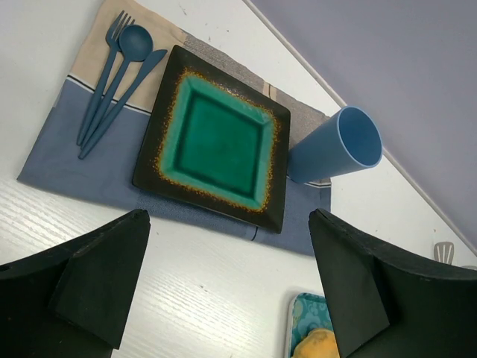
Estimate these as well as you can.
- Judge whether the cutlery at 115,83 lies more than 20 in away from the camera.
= no
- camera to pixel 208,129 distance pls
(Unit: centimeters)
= 38.4
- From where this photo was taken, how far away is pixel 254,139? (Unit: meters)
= 0.427
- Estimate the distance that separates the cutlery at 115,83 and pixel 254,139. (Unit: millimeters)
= 195
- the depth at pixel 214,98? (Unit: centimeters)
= 40.2
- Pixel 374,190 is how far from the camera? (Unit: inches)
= 23.8
